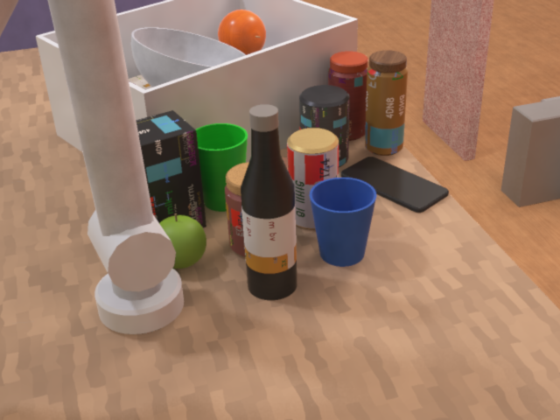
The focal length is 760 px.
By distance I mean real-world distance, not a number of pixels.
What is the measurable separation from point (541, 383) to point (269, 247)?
32.2 cm

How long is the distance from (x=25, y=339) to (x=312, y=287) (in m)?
0.330

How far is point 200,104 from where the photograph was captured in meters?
1.063

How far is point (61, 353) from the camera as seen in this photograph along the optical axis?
83.7 centimetres

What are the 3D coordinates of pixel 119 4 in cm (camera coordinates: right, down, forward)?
(-33.8, -43.3, 162.3)

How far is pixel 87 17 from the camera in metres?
0.677

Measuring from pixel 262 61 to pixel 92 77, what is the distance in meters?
0.437

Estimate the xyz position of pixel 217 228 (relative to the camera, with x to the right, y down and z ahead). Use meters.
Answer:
(-0.084, 0.025, 1.028)

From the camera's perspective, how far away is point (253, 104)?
1130 millimetres

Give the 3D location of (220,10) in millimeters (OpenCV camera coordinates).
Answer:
(-107, -363, 1391)

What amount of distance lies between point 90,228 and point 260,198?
0.630ft

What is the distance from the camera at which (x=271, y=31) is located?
1.374m

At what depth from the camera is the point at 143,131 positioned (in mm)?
953

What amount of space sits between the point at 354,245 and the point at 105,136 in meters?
0.339

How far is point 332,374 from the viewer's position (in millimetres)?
794

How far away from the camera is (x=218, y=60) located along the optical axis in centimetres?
126.8

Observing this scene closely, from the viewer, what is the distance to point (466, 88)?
2.511 m

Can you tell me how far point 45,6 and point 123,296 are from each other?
942 millimetres
